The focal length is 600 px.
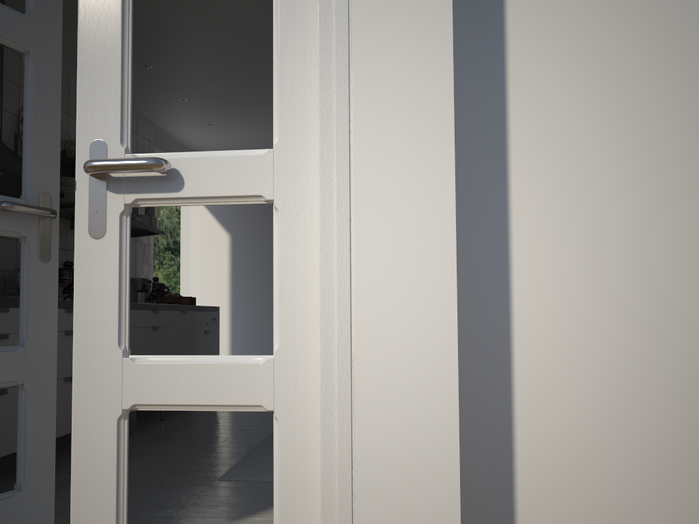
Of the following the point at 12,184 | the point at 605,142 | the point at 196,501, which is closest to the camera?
the point at 605,142

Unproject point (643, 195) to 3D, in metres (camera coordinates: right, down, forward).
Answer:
(0.65, -0.20, 1.34)

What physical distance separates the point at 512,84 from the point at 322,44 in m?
0.46

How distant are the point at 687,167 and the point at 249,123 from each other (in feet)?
16.0

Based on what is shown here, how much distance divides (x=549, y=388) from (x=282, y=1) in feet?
3.36

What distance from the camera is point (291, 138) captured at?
4.19 feet

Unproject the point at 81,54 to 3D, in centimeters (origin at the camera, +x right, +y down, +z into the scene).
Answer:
(-59, -51, 133)

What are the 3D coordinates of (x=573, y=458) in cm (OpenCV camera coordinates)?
(49, 38, 133)

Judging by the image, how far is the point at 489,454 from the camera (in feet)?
4.44

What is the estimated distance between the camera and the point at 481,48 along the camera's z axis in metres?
1.40

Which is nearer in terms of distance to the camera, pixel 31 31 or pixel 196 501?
pixel 31 31

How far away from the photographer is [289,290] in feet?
4.14

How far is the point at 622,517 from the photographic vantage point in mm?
1316

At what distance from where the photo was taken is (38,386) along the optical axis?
1.84 meters

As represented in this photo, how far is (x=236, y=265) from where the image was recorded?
260 inches

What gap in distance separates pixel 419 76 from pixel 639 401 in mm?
843

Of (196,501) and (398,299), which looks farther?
(196,501)

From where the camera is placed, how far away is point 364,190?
120cm

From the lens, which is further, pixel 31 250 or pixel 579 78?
pixel 31 250

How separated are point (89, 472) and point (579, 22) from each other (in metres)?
1.47

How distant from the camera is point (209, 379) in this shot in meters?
1.27

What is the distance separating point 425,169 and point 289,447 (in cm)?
63

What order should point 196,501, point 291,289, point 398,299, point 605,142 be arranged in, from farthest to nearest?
1. point 196,501
2. point 605,142
3. point 291,289
4. point 398,299
